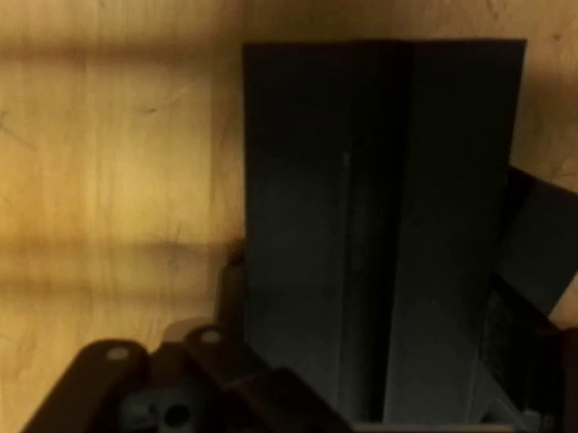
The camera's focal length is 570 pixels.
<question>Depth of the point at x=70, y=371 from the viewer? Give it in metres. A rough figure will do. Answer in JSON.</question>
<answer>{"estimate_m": 0.10}</answer>
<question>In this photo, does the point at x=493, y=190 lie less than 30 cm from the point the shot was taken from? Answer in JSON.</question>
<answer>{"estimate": true}</answer>
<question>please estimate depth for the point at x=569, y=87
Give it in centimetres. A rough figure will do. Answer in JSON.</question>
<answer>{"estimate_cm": 18}</answer>
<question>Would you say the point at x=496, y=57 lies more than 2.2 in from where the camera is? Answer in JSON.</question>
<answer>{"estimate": true}</answer>
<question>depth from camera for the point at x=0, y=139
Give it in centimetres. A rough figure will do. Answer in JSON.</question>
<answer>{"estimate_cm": 17}</answer>
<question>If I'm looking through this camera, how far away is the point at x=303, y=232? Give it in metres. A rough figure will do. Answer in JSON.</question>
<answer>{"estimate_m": 0.13}</answer>
